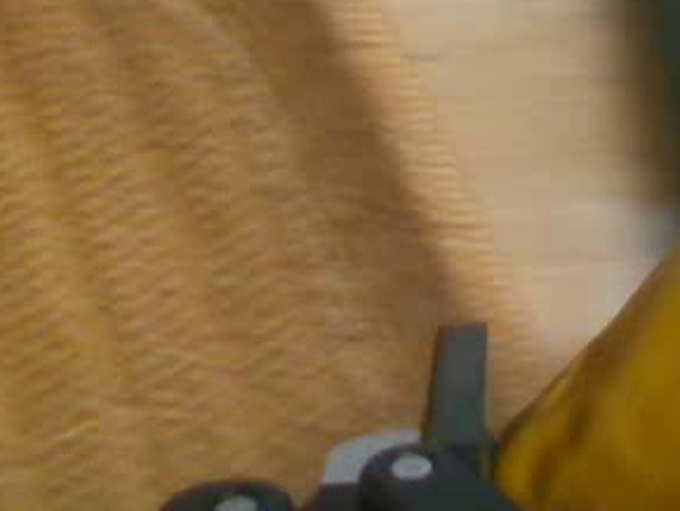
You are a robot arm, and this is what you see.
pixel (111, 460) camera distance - 0.378 m
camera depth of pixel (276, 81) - 0.371 m
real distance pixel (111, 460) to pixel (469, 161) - 0.119 m
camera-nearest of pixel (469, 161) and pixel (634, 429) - Pixel (634, 429)
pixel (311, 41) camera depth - 0.344 m
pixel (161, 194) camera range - 0.383 m
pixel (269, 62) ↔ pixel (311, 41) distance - 0.030 m
